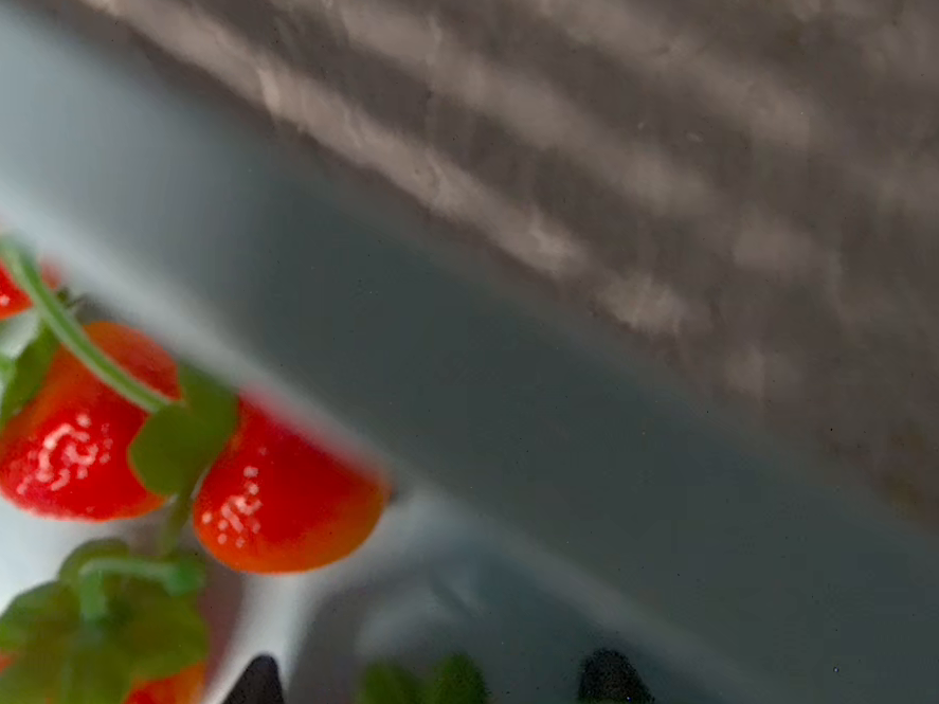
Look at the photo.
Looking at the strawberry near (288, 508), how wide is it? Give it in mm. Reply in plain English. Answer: About 20 mm.
